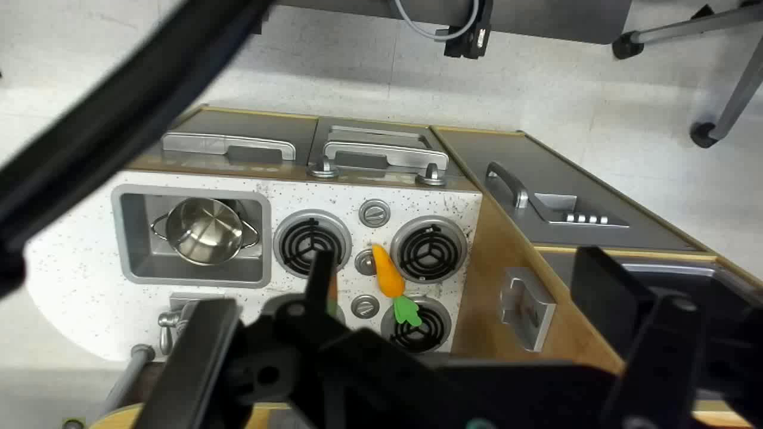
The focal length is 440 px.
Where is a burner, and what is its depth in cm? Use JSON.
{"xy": [427, 249], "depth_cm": 75.6}
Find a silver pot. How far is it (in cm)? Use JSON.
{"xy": [205, 225], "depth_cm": 74.7}
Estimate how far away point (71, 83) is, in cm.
115.3
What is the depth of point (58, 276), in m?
0.754
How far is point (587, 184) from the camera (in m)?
0.825
